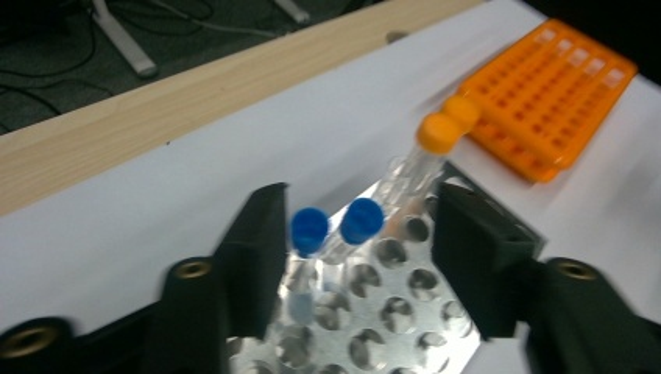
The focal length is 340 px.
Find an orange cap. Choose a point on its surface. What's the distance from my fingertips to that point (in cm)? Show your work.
Where the fingertips would meet: pixel (359, 209), depth ~ 11.4 cm
Orange cap: pixel (441, 131), depth ~ 17.2 cm
Forward = object depth - fingertip depth = 17.2 - 11.4 = 5.8 cm
Right of the fingertips ~ 4.7 cm
Down from the fingertips ~ -3.6 cm
Distance = sqrt(forward**2 + right**2 + down**2) = sqrt(5.8**2 + 4.7**2 + (-3.6)**2) = 8.3 cm
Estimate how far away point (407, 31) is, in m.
0.492
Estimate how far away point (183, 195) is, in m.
0.267
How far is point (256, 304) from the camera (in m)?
0.071
